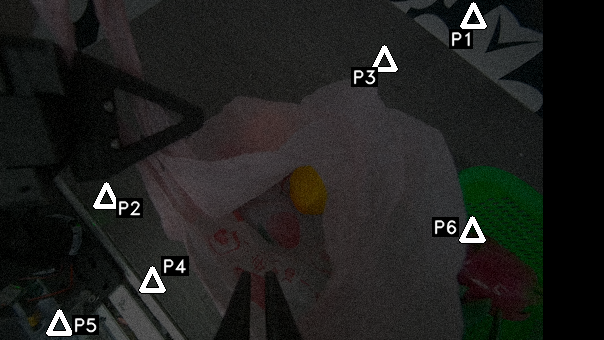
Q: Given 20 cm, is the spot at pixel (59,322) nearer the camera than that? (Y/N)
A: N
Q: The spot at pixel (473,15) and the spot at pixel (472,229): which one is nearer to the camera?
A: the spot at pixel (472,229)
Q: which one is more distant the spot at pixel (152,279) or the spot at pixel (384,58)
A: the spot at pixel (384,58)
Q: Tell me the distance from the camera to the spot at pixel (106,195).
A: 29.2 cm
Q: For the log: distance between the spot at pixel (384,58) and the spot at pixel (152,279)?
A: 56.1 cm
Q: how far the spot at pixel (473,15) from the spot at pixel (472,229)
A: 41.0 cm
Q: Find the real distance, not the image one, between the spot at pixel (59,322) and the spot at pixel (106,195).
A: 15.6 cm
